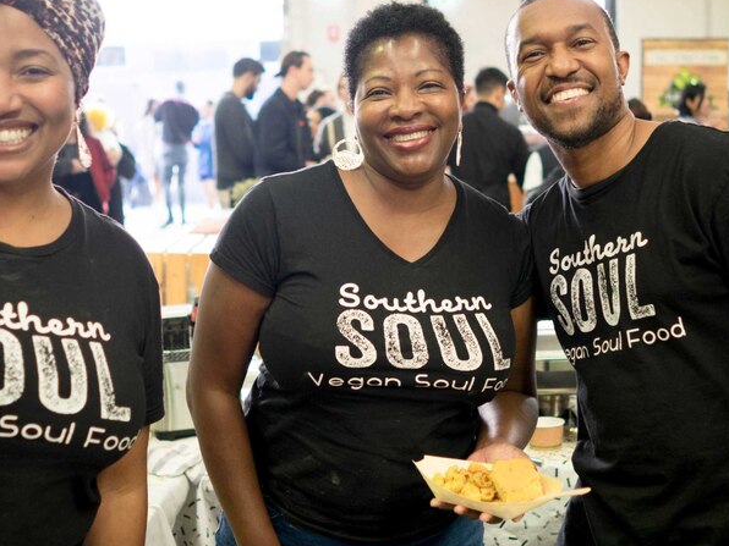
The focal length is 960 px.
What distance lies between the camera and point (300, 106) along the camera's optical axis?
730 cm

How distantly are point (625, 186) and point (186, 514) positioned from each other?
139 centimetres

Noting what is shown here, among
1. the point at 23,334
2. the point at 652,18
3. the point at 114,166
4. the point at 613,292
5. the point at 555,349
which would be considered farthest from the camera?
the point at 652,18

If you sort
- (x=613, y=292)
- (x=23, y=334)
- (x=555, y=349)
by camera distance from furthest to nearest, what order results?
(x=555, y=349)
(x=613, y=292)
(x=23, y=334)

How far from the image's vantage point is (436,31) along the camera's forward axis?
5.71 feet

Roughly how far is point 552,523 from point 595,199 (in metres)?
1.12

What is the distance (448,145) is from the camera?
175 cm

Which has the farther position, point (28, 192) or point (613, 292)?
point (613, 292)

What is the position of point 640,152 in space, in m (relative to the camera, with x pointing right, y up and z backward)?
(0.46, 0.20, -1.64)

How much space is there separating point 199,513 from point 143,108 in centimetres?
1155

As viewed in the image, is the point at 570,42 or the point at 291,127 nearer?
the point at 570,42

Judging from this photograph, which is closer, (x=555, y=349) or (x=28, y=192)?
(x=28, y=192)

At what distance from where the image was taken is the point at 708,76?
1298 cm

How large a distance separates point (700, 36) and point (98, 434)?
43.1 ft

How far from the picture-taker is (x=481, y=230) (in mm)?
1781

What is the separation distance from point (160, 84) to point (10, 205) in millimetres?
12113

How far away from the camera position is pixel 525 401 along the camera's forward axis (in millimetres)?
1867

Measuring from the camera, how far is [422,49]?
5.63 feet

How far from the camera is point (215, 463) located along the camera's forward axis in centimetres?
174

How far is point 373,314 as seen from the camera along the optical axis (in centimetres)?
163

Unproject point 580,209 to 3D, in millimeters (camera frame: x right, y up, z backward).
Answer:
(376, 111, -1696)

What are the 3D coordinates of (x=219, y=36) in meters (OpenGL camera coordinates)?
(-1.91, 3.13, -12.53)

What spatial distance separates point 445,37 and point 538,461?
1.16 metres
